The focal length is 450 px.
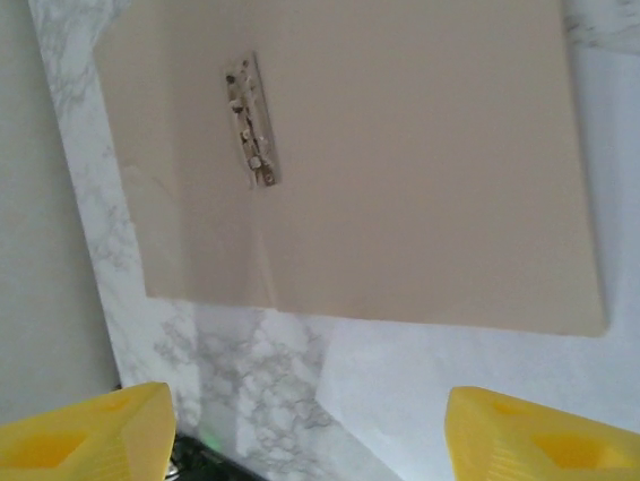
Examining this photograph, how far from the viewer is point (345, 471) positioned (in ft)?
1.216

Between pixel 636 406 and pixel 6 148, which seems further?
pixel 6 148

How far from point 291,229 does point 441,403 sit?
0.531 feet

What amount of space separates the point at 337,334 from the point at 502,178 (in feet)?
0.561

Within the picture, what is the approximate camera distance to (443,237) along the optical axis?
25.8cm

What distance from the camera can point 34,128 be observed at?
2.192 ft

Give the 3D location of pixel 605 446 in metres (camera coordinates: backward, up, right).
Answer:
(-0.069, -0.031, 0.043)

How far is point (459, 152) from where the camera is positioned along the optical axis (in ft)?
0.787

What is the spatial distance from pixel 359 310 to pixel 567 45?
198 mm

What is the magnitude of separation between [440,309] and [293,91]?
0.177 metres

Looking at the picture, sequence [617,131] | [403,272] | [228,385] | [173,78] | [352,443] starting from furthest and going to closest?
[228,385]
[173,78]
[352,443]
[403,272]
[617,131]

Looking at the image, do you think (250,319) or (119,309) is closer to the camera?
(250,319)

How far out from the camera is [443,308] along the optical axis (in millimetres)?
270

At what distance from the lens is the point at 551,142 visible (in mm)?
209

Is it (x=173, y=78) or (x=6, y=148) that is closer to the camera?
(x=173, y=78)

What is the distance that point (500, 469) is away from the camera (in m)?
0.071

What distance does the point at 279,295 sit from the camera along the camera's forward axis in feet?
1.228

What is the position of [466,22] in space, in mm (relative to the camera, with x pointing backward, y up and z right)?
(-222, 109, 73)

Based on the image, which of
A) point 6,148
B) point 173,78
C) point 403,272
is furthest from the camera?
point 6,148

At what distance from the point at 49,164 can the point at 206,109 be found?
0.442 m

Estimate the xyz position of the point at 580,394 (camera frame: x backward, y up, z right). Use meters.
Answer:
(-0.228, -0.078, 0.132)

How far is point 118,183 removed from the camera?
550 mm

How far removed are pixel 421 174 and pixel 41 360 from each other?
678 millimetres
